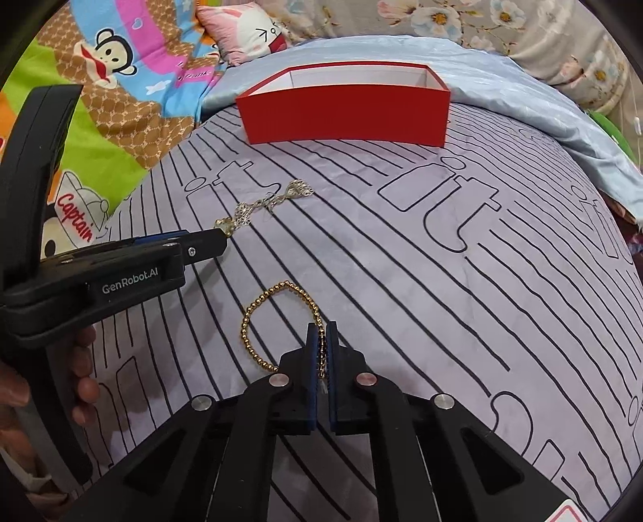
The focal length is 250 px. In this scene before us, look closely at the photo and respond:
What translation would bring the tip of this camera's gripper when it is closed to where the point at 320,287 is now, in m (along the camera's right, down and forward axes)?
(-0.003, -0.026, 0.019)

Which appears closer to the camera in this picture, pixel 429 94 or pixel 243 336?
pixel 243 336

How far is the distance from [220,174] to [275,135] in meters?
0.078

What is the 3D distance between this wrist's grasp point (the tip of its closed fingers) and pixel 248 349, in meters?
0.043

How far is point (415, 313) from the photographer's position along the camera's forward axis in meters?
0.130

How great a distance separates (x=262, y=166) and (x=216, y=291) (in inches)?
5.59

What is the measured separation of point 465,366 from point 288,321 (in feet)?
0.329

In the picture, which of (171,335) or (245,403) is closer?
(245,403)

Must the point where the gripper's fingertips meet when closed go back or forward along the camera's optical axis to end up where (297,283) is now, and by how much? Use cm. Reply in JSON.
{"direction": "forward", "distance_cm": 2.3}

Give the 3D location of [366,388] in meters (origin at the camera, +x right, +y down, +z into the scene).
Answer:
(0.014, 0.037, 0.071)

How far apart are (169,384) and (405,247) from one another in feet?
0.574

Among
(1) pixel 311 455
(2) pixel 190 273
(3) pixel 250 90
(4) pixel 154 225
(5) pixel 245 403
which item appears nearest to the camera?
(5) pixel 245 403

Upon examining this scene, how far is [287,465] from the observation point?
0.092m

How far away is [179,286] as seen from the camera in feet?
0.314

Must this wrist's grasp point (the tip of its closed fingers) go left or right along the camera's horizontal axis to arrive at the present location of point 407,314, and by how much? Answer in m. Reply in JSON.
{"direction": "right", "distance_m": 0.045}

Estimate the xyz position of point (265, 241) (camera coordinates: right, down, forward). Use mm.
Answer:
(-41, -21, 174)

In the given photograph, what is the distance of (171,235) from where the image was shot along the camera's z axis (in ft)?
0.400

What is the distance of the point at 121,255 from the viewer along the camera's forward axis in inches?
2.76

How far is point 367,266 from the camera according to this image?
0.497 feet

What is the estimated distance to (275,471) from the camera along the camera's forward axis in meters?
0.090

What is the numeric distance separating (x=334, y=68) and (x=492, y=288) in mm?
389

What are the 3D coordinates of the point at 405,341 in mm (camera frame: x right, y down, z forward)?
(43, 38, 122)

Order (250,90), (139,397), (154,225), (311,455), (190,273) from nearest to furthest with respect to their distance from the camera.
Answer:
(311,455)
(139,397)
(190,273)
(154,225)
(250,90)

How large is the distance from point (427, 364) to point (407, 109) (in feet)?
0.728

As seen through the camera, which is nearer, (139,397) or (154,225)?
(139,397)

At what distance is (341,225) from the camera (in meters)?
0.173

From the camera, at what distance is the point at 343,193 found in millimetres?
191
